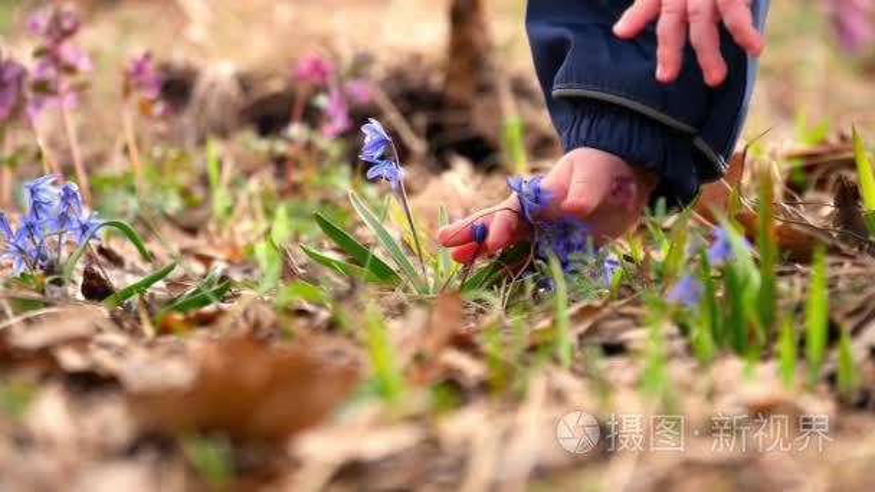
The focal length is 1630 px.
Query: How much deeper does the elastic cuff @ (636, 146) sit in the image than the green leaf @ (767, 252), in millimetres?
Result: About 183 millimetres further away.
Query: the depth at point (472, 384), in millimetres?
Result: The camera is 636 millimetres from point (472, 384).
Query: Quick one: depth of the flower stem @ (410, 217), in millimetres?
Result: About 786 millimetres.
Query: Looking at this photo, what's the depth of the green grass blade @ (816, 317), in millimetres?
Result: Estimated at 625 millimetres.
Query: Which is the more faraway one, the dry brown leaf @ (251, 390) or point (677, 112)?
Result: Point (677, 112).
